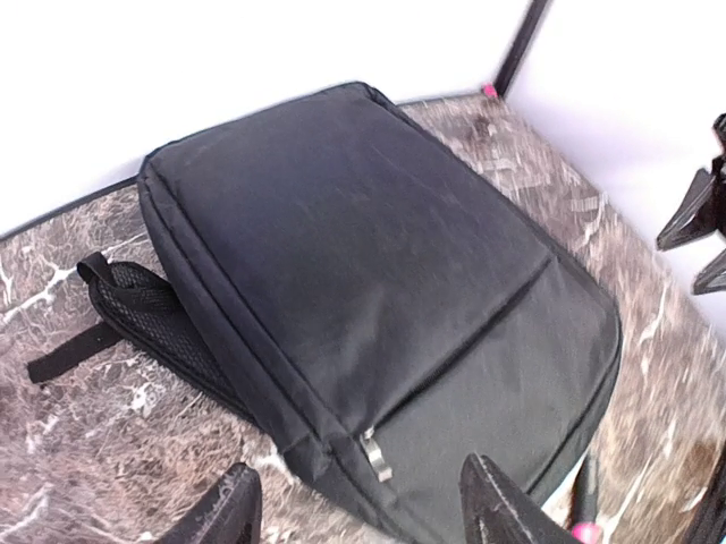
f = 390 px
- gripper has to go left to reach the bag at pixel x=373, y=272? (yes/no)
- no
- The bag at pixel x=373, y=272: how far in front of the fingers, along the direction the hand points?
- about 17.7cm
